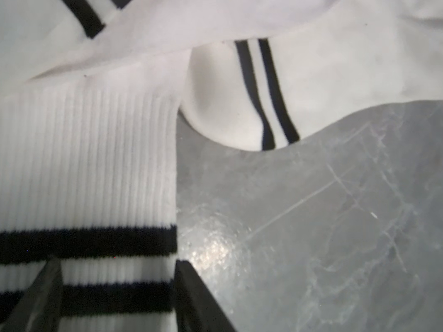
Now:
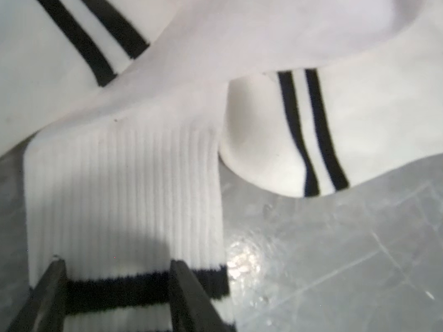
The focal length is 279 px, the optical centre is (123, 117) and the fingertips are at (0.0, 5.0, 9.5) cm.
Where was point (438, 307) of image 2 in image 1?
[380, 224]
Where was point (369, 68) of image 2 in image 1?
[310, 37]
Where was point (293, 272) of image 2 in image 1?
[268, 203]
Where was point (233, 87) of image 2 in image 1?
[195, 54]
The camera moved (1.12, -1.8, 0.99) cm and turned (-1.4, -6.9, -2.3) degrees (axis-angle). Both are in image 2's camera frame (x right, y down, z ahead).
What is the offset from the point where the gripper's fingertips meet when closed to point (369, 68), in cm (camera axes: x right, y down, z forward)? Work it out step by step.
In image 1: (310, 37)
Lens distortion: small, but non-square pixels can throw off triangulation
Depth by eye ≈ 11.1 cm
Right of the camera ≈ 9.9 cm
Down from the camera ≈ -1.8 cm
From the fingertips = (right, down, depth) − fingertips = (9.9, -1.8, 11.1) − (0.0, 5.0, 9.5) = (9.9, -6.8, 1.6) cm
Between the fingers? no
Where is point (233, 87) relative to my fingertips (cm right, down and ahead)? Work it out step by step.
In image 1: (195, 54)
Lens distortion: small
Without the rotation = (195, 54) rotated by (1.4, 6.9, 2.3) degrees = (235, 48)
Disparity in y = 48 − 87 = -39 px
Pixels from centre = 48 − 117 = -69 px
Depth = (focal length × move down − pixels from centre × move ahead) / disparity = (279 × (-1.8) − (-69) × 0.99) / (-39) = (-502.2 − (-68.31)) / (-39) = -433.89 / (-39) = 11.1 cm
Right of the camera = (x − centre x) × depth / focal length = (233 − 123) × 11.1 / 279 = 4.4 cm
Down from the camera = (y − centre y) × depth / focal length = (87 − 117) × 11.1 / 279 = -1.2 cm
From the fingertips = (right, down, depth) − fingertips = (4.4, -1.2, 11.1) − (0.0, 5.0, 9.5) = (4.4, -6.2, 1.6) cm
Between the fingers? no
